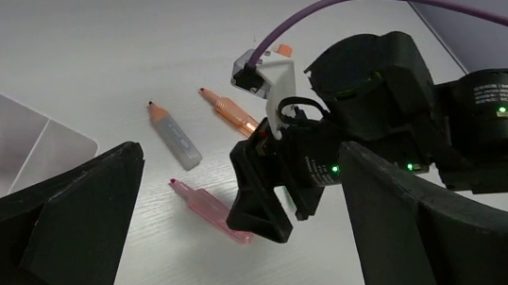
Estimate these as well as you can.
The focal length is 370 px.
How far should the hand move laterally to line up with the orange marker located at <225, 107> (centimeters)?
Left by 3.3 cm
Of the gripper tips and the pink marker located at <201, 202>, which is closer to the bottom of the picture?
The pink marker located at <201, 202>
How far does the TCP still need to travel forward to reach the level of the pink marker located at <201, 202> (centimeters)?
About 10.2 cm
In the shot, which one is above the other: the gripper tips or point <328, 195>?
The gripper tips
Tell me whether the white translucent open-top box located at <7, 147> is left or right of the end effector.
Left
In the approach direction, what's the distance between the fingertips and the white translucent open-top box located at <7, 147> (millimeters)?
About 123 mm
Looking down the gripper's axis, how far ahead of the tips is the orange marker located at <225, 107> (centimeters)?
About 24.0 cm
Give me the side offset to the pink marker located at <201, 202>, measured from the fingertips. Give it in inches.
Left by 2.1 in
